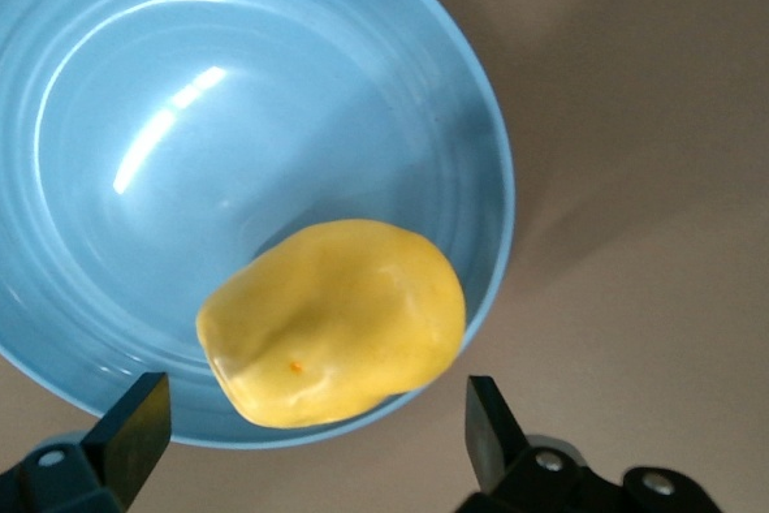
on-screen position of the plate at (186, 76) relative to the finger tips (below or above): Above.
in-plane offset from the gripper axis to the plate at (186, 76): 46 millimeters left / 101 millimeters up.
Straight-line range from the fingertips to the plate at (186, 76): 112 millimeters.
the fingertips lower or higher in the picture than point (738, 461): Higher.
